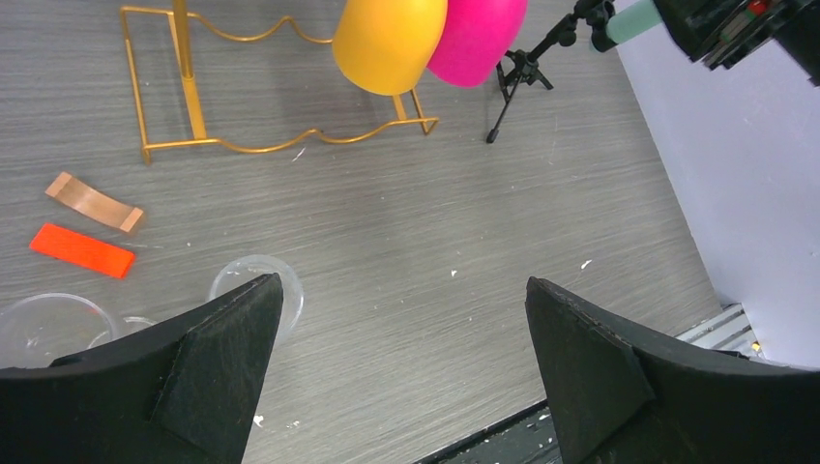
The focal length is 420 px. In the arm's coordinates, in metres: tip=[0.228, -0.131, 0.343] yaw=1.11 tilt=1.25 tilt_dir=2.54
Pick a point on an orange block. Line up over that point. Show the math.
Orange block: pixel (58, 242)
Where the gripper would land: (282, 349)
Gap right in the image ≈ -0.207 m
Gap up in the image ≈ 0.086 m
Image right, in the arm's axes = (cos(yaw), sin(yaw)) = (cos(1.11), sin(1.11)) = (0.445, 0.896)
Image up, in the arm's axes = (-sin(yaw), cos(yaw)) = (-0.896, 0.445)
Move = gap right · image right + gap up · image up = -0.207 · (0.445, 0.896) + 0.086 · (-0.896, 0.445) = (-0.169, -0.147) m
Target = tip + move = (0.228, -0.131) + (-0.169, -0.147) = (0.059, -0.278) m
Length of the move = √((-0.169)² + (-0.147)²) = 0.224 m
Already lined up (within 0.02 m)? 0.224 ≥ 0.02, so no
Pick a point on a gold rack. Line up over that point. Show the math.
Gold rack: pixel (197, 121)
Where the gripper would land: (282, 349)
Gap right in the image ≈ -0.112 m
Gap up in the image ≈ 0.216 m
Image right, in the arm's axes = (cos(yaw), sin(yaw)) = (cos(1.11), sin(1.11)) = (0.445, 0.896)
Image up, in the arm's axes = (-sin(yaw), cos(yaw)) = (-0.896, 0.445)
Move = gap right · image right + gap up · image up = -0.112 · (0.445, 0.896) + 0.216 · (-0.896, 0.445) = (-0.243, -0.004) m
Target = tip + move = (0.228, -0.131) + (-0.243, -0.004) = (-0.015, -0.135) m
Length of the move = √((-0.243)² + (-0.004)²) = 0.243 m
Already lined up (within 0.02 m)? 0.243 ≥ 0.02, so no
